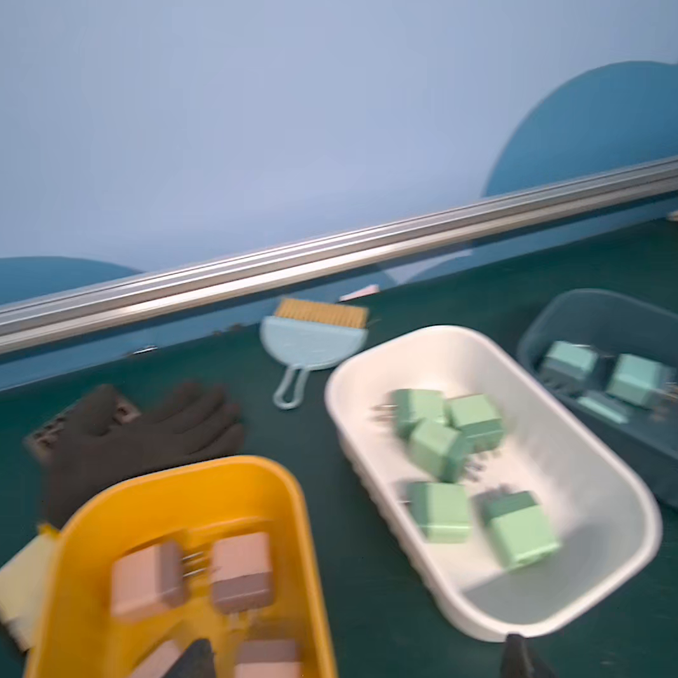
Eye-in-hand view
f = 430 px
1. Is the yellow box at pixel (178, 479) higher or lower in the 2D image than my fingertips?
higher
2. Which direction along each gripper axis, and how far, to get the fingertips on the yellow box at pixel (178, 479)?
left by 0.128 m, down by 0.100 m, forward by 0.183 m
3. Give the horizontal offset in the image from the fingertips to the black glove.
left by 0.182 m
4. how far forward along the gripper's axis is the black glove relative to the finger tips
0.261 m
